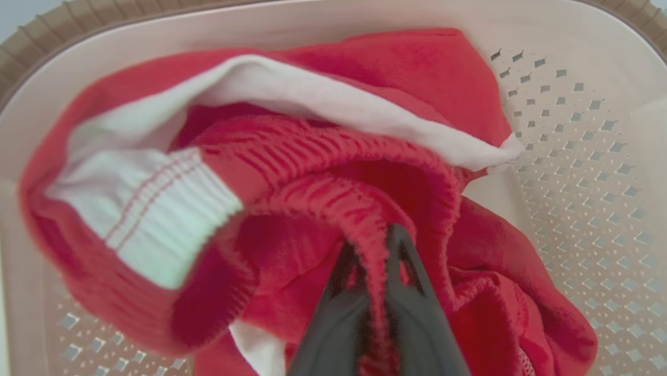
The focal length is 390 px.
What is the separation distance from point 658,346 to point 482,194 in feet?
0.450

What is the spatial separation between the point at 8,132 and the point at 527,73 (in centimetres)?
23.1

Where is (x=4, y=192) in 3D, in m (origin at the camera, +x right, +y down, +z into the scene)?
(-0.132, 0.002, 0.173)

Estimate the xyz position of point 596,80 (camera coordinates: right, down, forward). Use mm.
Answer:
(128, -52, 171)

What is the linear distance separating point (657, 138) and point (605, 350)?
117 mm

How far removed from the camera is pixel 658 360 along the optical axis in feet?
0.548

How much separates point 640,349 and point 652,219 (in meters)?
0.066

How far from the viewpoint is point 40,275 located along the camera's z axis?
0.190m

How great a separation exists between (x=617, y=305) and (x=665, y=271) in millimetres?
34

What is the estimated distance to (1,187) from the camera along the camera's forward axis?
0.564 feet

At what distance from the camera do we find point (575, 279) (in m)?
0.217

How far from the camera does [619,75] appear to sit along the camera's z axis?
0.529 feet

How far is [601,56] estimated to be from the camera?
0.162m

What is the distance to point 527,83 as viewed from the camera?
0.644ft

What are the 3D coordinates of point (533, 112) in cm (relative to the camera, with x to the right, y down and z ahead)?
(11.5, -4.3, 20.9)

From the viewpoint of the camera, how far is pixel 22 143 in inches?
6.63

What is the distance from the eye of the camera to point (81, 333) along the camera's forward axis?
207 mm
